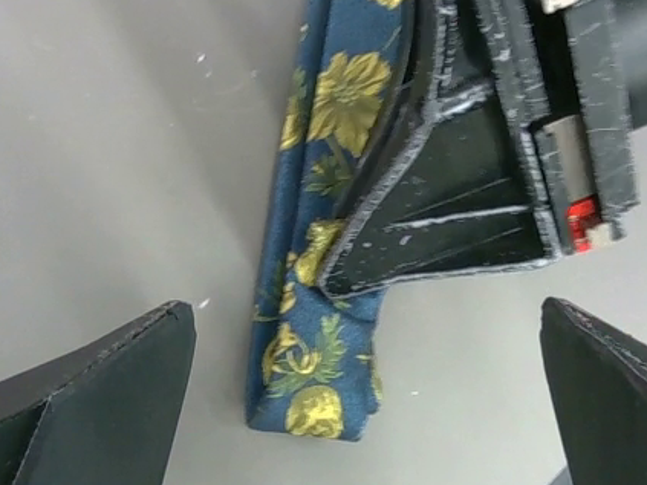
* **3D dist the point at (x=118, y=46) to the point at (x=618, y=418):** 199mm
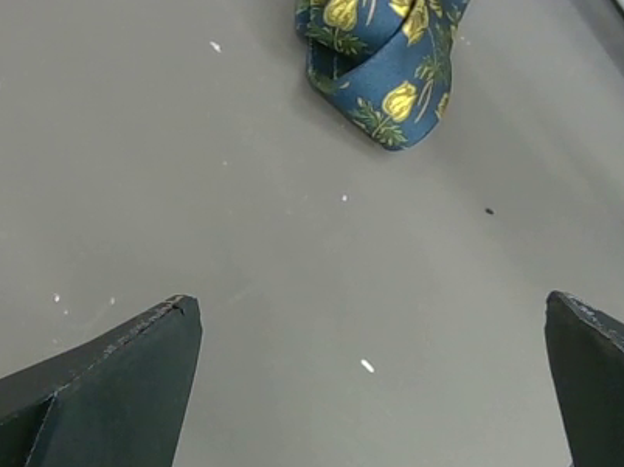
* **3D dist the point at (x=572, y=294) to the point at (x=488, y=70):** 164mm
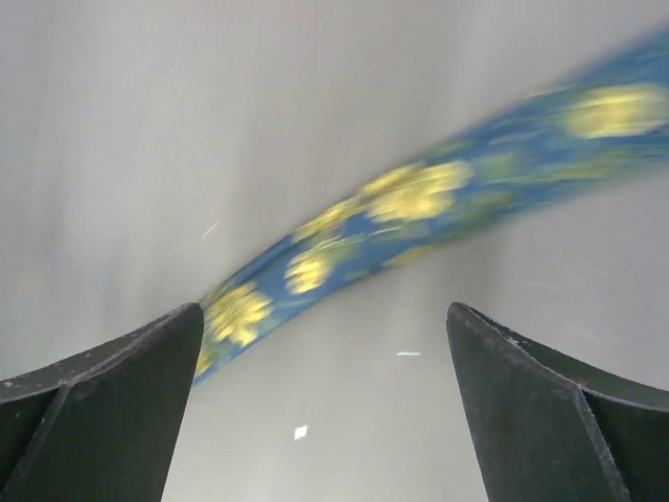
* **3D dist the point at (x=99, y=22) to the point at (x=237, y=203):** 172mm
